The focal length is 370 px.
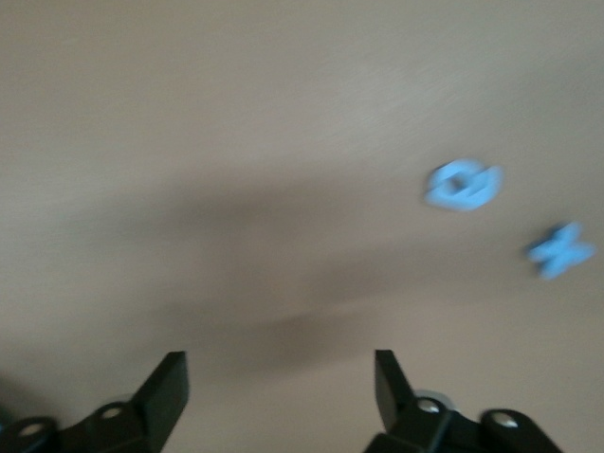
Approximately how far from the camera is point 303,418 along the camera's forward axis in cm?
23.9

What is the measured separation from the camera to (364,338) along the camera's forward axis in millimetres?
227

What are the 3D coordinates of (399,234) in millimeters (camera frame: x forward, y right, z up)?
(215, 57, -5)

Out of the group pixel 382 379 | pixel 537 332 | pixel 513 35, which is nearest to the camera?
pixel 382 379

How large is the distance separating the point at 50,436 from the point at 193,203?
13.5cm

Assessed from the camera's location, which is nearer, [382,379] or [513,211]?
[382,379]

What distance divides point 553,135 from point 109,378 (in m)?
0.307

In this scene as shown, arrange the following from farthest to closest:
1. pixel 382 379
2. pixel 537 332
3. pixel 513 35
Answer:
pixel 537 332, pixel 513 35, pixel 382 379

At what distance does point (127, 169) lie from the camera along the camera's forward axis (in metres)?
0.211

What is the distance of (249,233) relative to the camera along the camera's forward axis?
0.217 meters

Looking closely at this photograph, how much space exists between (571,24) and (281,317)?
0.228 meters

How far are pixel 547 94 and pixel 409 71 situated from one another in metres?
0.078

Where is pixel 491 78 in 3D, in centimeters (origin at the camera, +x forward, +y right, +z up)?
(19.8, 10.3, 8.1)

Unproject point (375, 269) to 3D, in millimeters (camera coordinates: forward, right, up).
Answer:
(219, 44, -26)

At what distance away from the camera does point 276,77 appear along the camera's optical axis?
0.657 ft

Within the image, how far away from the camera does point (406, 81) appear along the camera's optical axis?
19.9 cm

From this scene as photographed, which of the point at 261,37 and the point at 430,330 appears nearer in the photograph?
the point at 261,37

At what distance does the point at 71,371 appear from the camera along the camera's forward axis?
23.6cm

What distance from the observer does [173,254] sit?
22.0cm

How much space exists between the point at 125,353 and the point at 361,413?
157mm

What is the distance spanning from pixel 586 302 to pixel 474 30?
0.570ft

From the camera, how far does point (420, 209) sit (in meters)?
0.212
